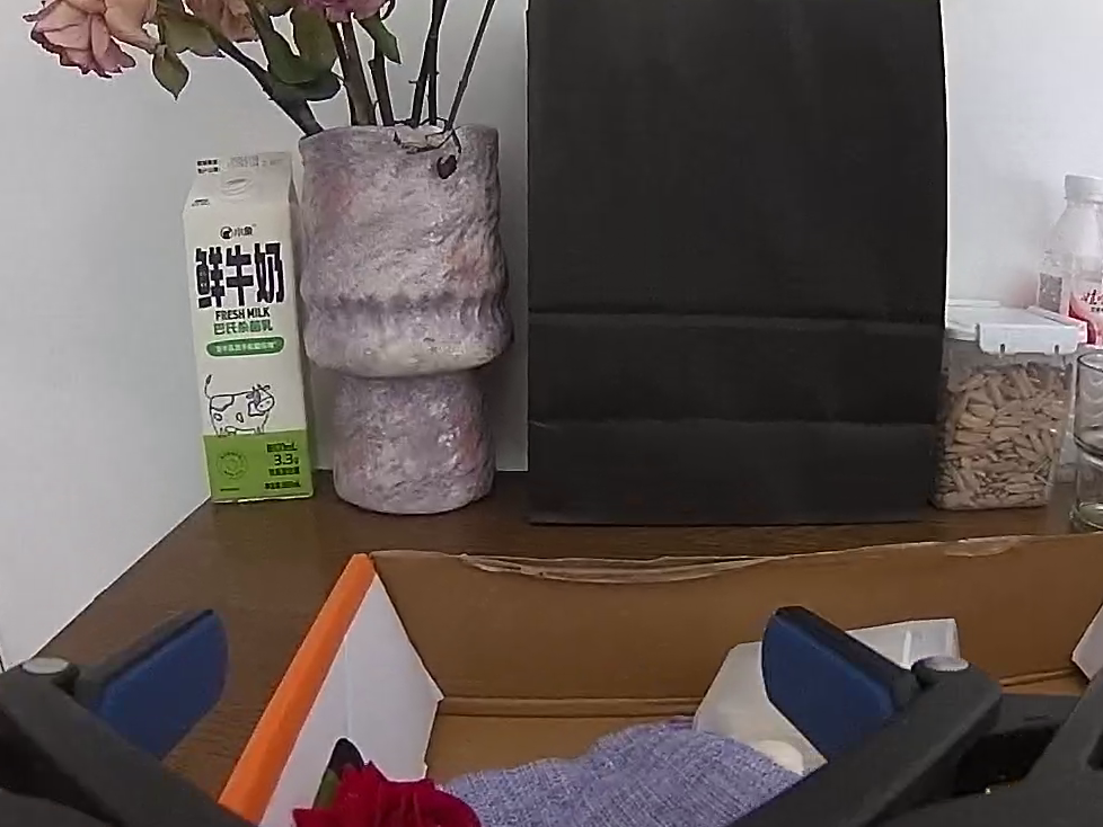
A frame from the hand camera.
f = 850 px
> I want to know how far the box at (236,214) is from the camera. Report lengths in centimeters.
Maybe 51.7 cm.
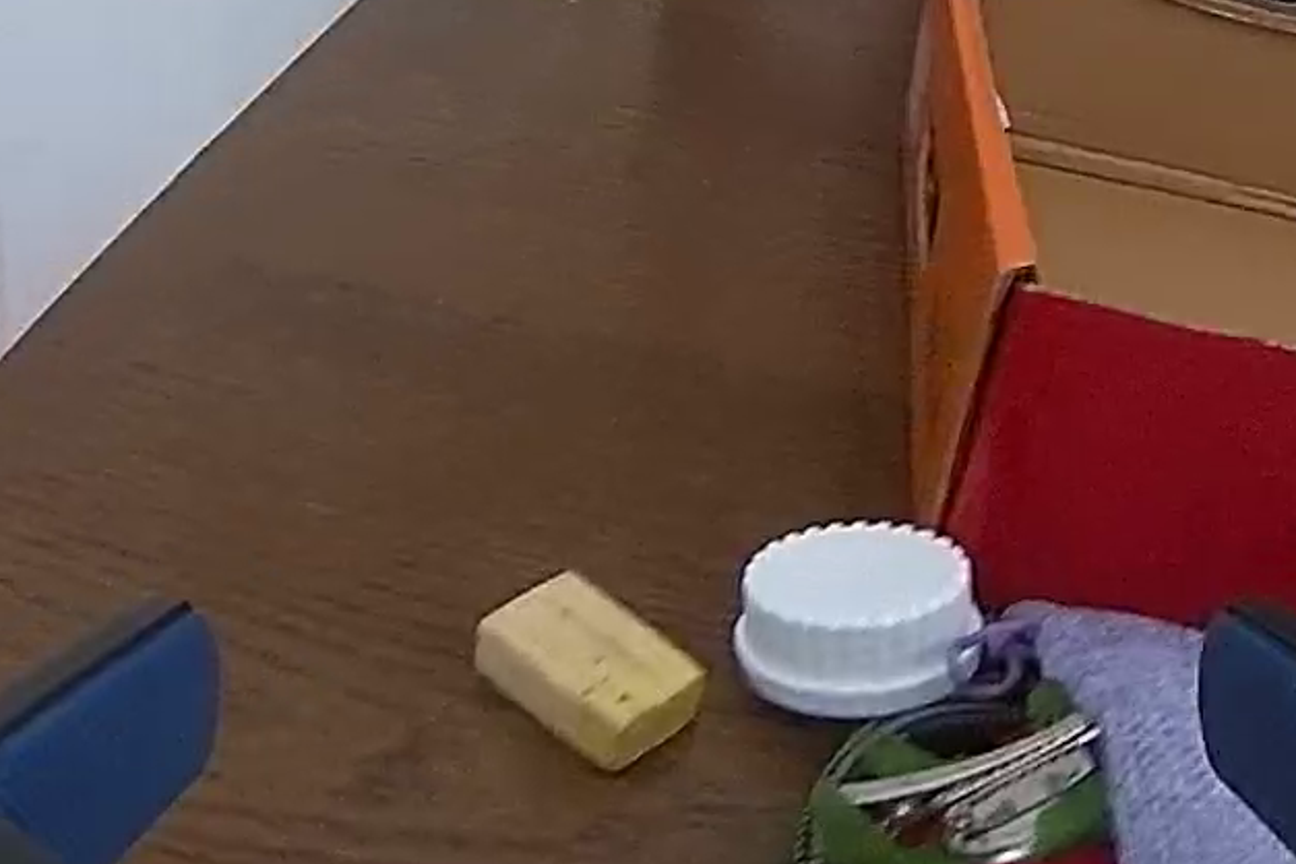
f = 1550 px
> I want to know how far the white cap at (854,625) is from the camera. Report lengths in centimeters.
Maybe 24.2 cm.
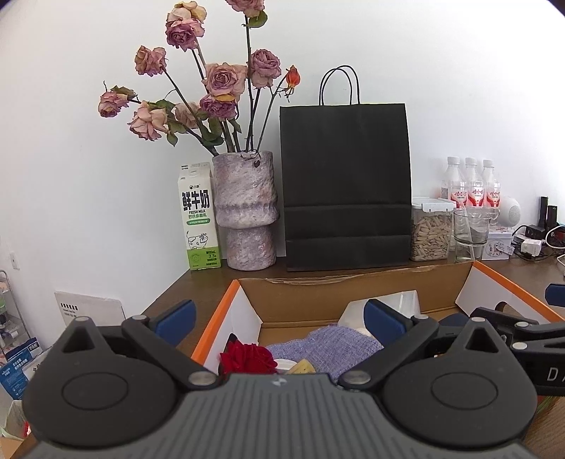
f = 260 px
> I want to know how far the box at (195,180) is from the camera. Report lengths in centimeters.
Maybe 53.2 cm.
